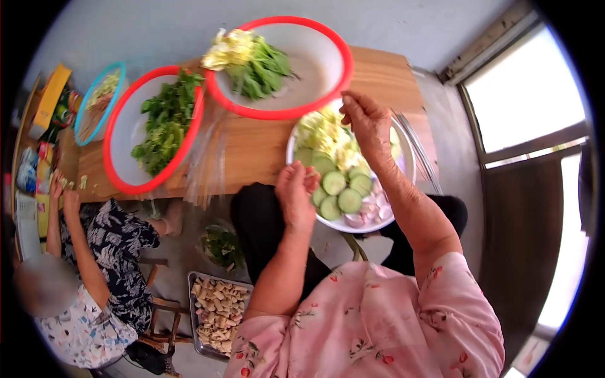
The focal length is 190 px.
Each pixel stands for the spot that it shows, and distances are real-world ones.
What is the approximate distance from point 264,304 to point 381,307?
0.20 meters

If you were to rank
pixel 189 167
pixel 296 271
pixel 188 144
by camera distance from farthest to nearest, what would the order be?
pixel 189 167, pixel 188 144, pixel 296 271

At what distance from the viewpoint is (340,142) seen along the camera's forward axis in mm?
485

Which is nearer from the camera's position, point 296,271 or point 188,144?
point 296,271

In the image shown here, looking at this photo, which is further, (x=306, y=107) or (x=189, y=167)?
(x=189, y=167)

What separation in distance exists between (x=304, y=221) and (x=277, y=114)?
0.23 m

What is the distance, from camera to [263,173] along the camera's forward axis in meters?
0.50

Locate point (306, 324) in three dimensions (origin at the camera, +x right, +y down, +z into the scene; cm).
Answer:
(1.1, 20.7, 24.0)

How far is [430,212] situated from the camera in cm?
25.7

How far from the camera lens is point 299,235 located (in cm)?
32.5

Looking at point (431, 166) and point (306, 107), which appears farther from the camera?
point (431, 166)

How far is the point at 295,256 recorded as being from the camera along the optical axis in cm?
32.2

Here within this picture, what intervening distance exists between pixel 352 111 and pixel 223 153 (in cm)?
36.2

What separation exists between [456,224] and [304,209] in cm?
42.8

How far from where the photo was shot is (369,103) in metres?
0.25

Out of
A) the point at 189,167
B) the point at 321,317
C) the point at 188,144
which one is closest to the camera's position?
the point at 321,317

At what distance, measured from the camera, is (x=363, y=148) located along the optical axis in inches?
10.97

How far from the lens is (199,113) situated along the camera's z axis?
0.39 meters

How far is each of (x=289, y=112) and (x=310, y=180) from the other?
0.15 m

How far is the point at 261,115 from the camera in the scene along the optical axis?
1.259 ft

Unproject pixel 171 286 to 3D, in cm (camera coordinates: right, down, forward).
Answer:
(-65.9, 51.2, 74.8)

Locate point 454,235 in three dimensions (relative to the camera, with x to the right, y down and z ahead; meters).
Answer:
(0.263, 0.080, 0.241)

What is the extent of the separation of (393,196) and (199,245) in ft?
2.54
